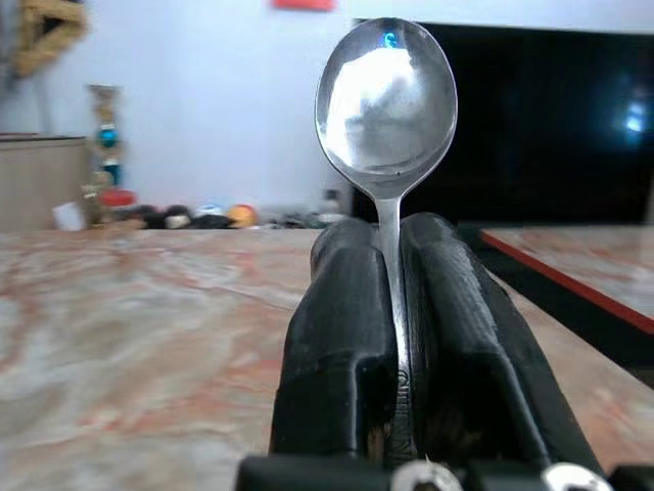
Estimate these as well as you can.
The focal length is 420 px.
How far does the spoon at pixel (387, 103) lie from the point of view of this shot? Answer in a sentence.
The spoon at pixel (387, 103) appears at a camera distance of 114mm.
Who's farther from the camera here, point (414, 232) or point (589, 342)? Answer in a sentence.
Between point (414, 232) and point (589, 342), the more distant from the lens is point (589, 342).
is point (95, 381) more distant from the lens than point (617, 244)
no
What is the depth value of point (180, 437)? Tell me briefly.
The photo places point (180, 437) at a depth of 297mm.
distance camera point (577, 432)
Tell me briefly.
The distance from the camera to point (577, 432) is 60mm.
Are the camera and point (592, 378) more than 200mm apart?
yes
